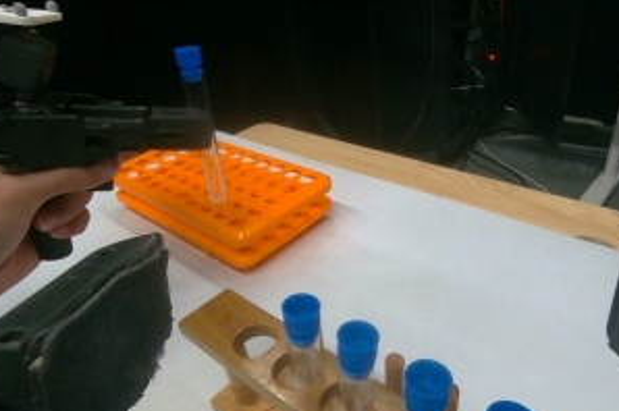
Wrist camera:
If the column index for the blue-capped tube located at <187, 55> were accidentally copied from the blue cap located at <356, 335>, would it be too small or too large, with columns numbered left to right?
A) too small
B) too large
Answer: B
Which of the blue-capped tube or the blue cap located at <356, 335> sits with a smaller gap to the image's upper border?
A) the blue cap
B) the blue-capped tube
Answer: B
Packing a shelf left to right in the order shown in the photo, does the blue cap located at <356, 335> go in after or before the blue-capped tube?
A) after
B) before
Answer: A
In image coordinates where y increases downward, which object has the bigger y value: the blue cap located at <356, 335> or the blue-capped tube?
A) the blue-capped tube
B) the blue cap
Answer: B
